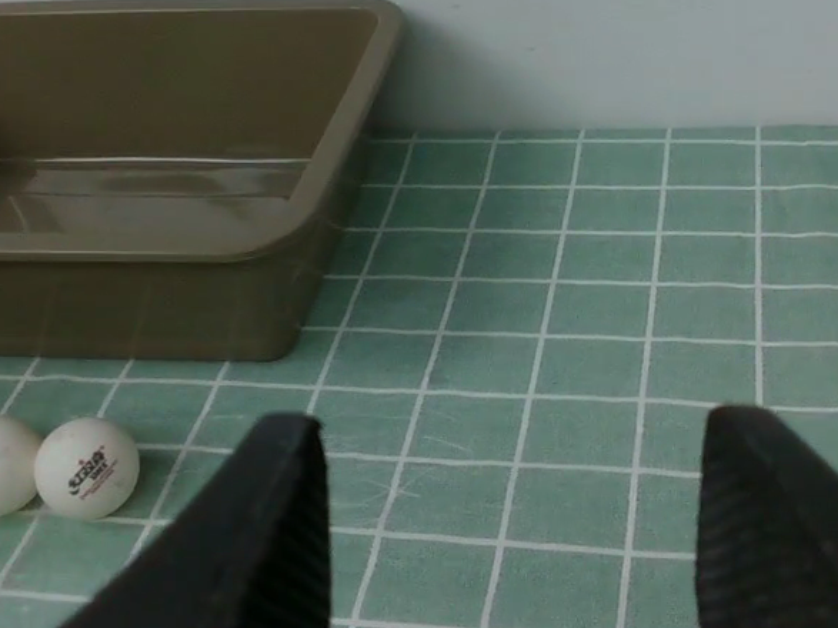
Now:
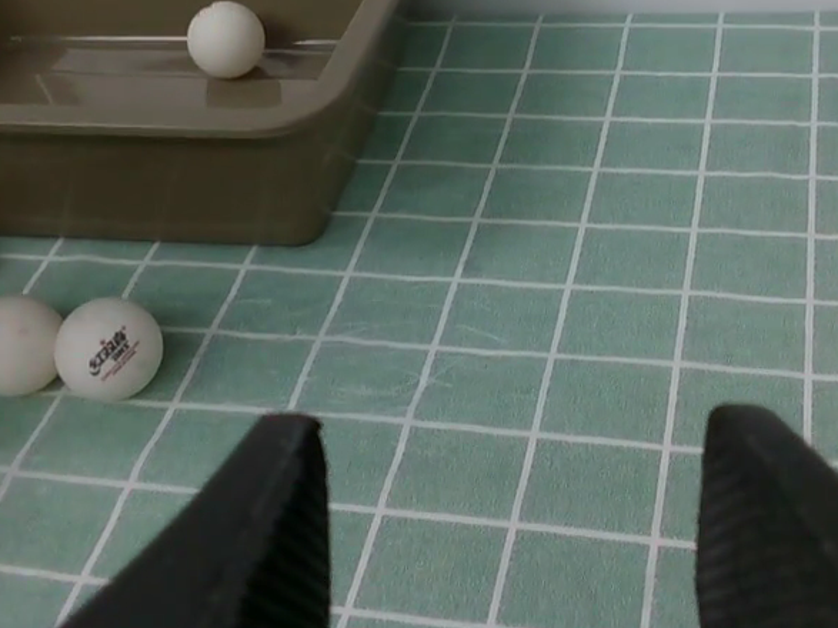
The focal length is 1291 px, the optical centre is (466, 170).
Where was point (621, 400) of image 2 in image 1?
[583, 507]
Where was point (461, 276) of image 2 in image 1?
[427, 387]
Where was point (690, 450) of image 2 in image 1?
[650, 551]
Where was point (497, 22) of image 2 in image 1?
[456, 139]
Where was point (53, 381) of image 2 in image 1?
[33, 501]
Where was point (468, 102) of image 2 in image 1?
[430, 217]
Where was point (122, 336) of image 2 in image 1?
[100, 455]
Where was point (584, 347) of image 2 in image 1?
[546, 455]
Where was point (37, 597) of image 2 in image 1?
out of view
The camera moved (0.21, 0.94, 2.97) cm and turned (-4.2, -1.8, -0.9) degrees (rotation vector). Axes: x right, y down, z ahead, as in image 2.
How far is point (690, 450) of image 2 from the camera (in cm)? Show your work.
Match in image 1: (650, 551)
Lens distortion: small
With the camera's turn undone = (650, 551) rotated by (4.2, 1.8, 0.9) degrees = (683, 455)
Shift in x = 683 - 690 = -7 px, too small to triangulate
Depth by eye ≈ 45.8 cm
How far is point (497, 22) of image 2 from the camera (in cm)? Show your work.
Match in image 1: (456, 139)
Lens distortion: small
With the camera's turn undone = (456, 139) rotated by (4.2, 1.8, 0.9) degrees = (498, 44)
Shift in y = 44 - 22 = 22 px
Pixels from centre = 44 - 170 = -126 px
Depth = (focal length * move down - pixels from centre * move ahead) / shift = (1291 * 0.94 - (-126) * 2.97) / 22 = (1213.54 - (-374.22)) / 22 = 1587.76 / 22 = 72.2 cm
